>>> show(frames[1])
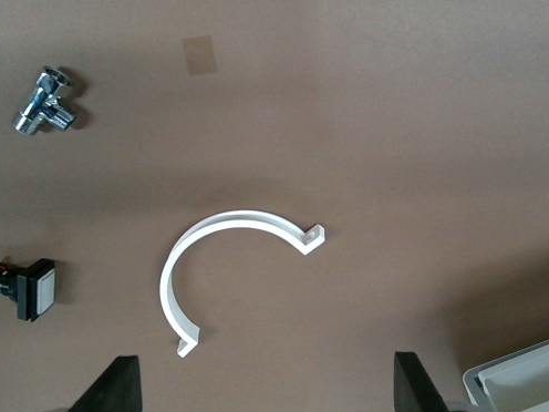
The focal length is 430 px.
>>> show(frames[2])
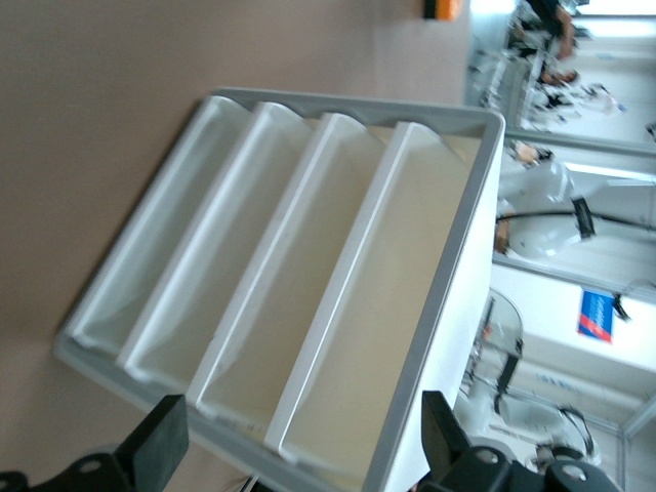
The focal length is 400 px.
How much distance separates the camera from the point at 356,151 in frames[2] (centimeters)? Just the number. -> 34.7
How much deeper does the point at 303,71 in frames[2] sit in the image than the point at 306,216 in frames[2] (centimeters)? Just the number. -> 21.3
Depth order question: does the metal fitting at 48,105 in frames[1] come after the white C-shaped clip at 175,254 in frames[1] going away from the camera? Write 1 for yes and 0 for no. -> 0
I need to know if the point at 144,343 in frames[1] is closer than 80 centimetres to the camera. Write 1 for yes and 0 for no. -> 1
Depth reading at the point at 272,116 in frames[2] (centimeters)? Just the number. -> 36.1
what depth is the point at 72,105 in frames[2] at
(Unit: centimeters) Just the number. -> 29.4
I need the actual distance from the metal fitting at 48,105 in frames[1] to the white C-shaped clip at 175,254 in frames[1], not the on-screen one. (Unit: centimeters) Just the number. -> 16.5
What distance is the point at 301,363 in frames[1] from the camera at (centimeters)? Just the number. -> 49.0
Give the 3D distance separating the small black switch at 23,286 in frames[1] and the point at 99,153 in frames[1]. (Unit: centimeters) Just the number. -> 14.3
